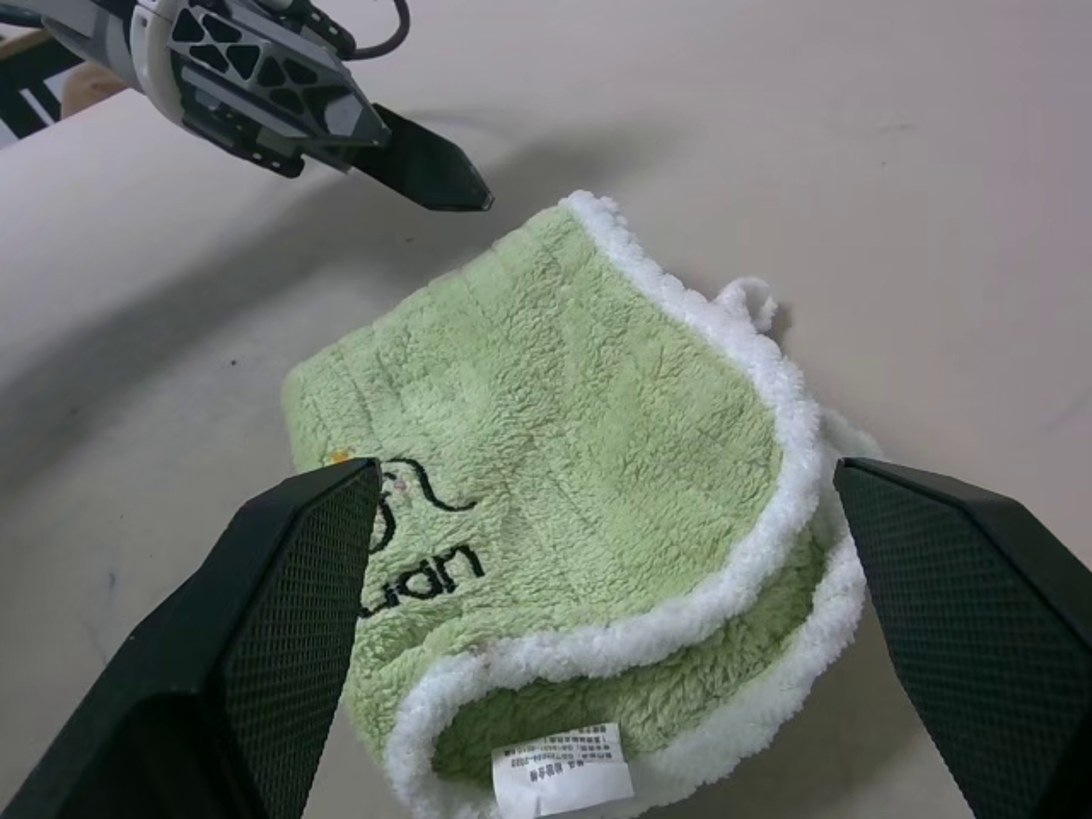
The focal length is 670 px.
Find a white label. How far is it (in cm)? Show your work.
Pixel: (563, 772)
Edge pixels: (493, 789), (622, 759)
Apparent span = √((622 − 493)² + (789 − 759)²) = 132 px
Actual span ≈ 2.5 cm
Depth = focal length × actual span / apparent span = 670 × 2.5 / 132 = 12.7 cm
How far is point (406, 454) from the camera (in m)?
0.18
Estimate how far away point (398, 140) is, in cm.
26.3
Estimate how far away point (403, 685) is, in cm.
13.4
